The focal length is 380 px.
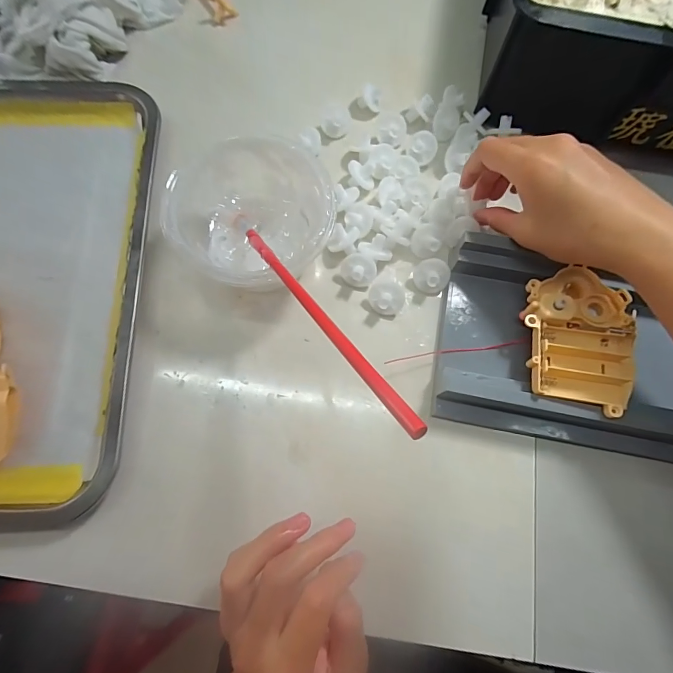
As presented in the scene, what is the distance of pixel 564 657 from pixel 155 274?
385mm

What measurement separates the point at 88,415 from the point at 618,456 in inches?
15.26

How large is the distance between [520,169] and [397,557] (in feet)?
0.891

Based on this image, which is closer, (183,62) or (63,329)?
(63,329)

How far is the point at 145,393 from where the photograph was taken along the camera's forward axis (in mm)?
265

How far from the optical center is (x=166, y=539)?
250 mm

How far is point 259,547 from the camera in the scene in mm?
195

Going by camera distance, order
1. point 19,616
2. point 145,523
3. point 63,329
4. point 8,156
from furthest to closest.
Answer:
point 19,616 → point 8,156 → point 63,329 → point 145,523

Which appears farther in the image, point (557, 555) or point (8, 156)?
point (8, 156)

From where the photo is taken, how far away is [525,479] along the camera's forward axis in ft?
0.892

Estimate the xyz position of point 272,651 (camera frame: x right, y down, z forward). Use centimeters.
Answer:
(-3.1, 15.2, 18.1)

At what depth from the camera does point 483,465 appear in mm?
276

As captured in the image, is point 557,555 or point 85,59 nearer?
point 557,555

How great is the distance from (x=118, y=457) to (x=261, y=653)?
14.7 centimetres

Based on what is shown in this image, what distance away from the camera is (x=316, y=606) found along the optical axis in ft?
0.595

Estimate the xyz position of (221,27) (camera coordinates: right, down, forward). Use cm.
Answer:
(-11.6, -31.3, 38.1)

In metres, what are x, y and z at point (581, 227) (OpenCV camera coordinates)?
(0.148, -0.066, 0.227)

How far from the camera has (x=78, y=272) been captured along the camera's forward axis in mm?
293

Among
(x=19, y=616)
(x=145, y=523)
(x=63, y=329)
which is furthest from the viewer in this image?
(x=19, y=616)

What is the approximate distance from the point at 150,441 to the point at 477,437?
235mm

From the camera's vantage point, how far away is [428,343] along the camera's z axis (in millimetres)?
296

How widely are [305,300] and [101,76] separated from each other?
33.1cm

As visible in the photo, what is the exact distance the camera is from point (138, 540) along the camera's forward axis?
25.1 cm
